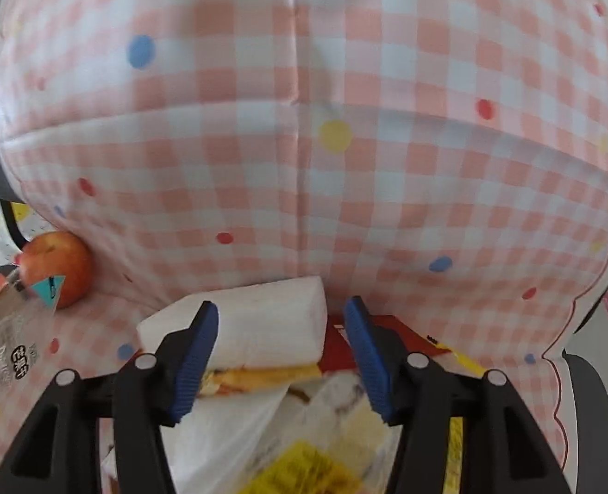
How far does the white foam block lie from the point of view of this shot, in centimeters?
About 12.6 centimeters.
Distance from camera: which is greater, the spot at <417, 9> or the spot at <485, 317>?
The spot at <485, 317>.
